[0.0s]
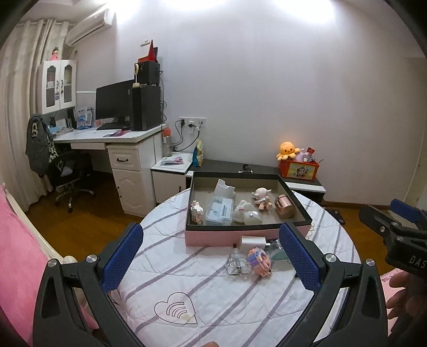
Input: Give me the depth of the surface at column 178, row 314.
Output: roughly 18.2 cm
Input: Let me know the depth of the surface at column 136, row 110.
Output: roughly 113.5 cm
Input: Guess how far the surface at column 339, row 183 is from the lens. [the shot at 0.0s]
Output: roughly 141.8 cm
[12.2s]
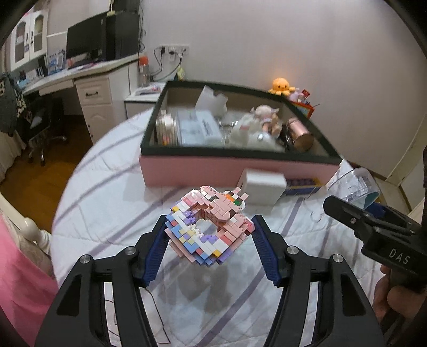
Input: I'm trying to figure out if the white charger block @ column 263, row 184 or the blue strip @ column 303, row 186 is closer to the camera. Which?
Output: the white charger block
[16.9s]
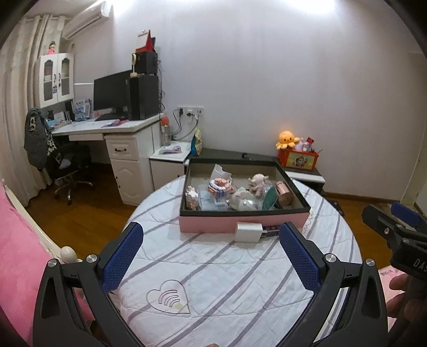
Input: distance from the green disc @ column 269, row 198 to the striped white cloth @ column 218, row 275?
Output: roughly 20.8 cm
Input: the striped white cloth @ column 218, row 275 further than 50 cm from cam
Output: no
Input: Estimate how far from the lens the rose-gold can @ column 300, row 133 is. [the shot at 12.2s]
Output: roughly 24.7 cm
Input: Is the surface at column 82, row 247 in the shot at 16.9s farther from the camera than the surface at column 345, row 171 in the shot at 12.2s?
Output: yes
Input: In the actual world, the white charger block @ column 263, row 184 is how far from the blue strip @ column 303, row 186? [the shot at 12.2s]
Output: roughly 7.7 cm
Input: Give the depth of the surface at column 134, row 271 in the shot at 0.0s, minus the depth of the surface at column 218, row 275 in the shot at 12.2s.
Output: 11.6 cm
